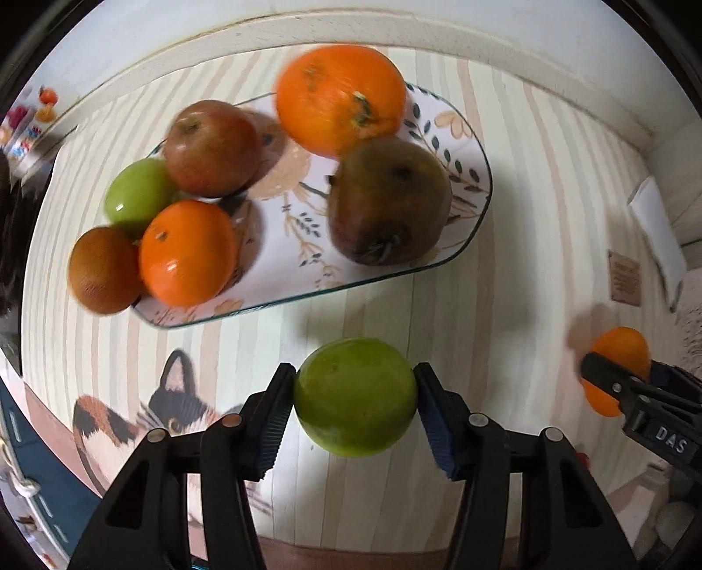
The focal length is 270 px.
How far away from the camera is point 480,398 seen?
6.15 inches

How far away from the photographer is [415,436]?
15.4 centimetres

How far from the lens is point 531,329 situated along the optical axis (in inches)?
6.32

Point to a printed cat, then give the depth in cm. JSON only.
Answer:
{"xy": [176, 408], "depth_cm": 15.8}

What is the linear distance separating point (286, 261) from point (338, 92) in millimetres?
100

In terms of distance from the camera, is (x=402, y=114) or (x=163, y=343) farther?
(x=163, y=343)

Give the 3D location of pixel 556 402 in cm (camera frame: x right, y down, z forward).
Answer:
(15.9, 8.2, 15.4)

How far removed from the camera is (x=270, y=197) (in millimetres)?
165

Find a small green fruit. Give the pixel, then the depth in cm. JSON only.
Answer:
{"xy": [138, 195], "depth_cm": 12.0}

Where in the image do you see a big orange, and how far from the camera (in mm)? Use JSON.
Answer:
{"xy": [342, 97], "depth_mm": 100}

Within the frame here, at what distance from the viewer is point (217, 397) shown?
0.521ft

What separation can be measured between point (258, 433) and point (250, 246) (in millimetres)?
123

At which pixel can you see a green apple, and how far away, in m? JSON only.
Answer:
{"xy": [356, 397], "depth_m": 0.088}

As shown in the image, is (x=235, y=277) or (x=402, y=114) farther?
(x=235, y=277)

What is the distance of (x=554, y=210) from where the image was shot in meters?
0.170

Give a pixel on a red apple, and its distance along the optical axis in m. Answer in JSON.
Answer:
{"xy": [211, 147], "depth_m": 0.115}

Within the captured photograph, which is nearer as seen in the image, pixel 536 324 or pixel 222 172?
pixel 222 172

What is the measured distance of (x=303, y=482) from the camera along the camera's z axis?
5.96 inches

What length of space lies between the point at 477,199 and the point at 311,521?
250 mm

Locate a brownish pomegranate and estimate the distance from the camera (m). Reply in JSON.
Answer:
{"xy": [388, 202], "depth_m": 0.097}

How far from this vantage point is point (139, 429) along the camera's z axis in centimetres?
15.5

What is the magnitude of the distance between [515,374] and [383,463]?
4.26 inches

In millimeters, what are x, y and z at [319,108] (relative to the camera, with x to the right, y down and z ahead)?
(-15, -88, 103)
